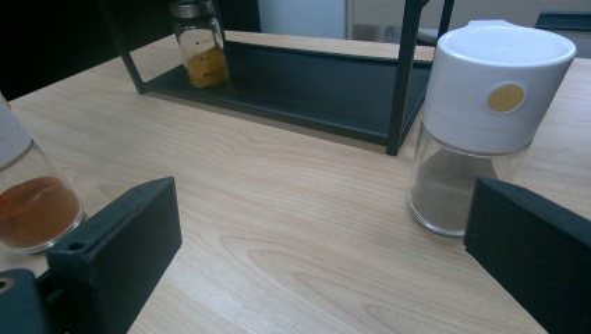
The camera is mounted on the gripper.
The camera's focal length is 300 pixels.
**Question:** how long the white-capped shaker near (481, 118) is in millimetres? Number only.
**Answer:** 120

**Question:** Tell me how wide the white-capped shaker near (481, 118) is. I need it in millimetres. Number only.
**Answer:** 53

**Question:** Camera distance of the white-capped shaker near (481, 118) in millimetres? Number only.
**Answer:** 136

